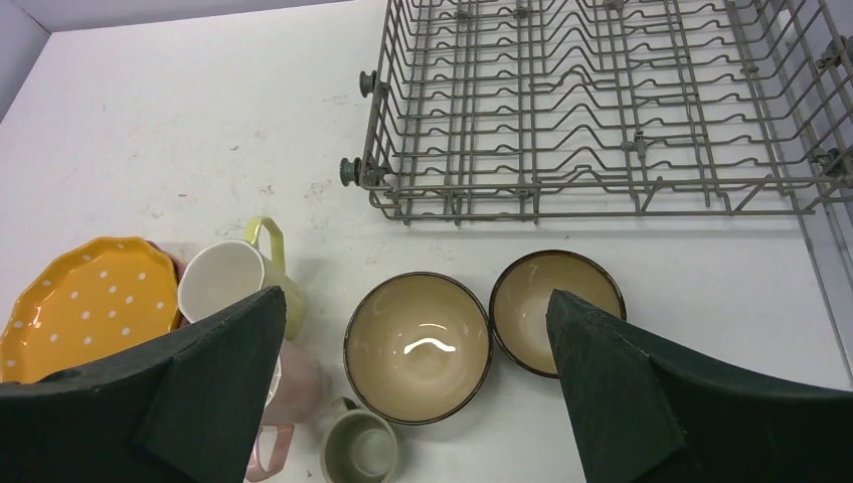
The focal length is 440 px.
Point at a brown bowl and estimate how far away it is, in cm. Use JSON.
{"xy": [418, 339], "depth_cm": 42.9}
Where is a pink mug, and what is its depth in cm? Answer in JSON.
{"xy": [297, 384], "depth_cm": 36.7}
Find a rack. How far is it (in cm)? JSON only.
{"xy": [563, 108], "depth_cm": 52.6}
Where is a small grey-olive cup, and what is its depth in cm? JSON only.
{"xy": [359, 458], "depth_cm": 39.9}
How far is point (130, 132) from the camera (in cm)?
64.7
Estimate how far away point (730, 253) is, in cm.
42.2
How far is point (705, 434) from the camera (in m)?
0.066
